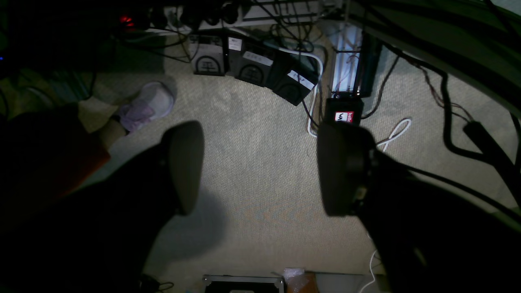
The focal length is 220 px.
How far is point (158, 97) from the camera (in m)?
0.68
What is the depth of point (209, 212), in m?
1.05
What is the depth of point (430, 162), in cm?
82.9
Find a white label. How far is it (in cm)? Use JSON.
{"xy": [292, 74], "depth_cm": 63.7}
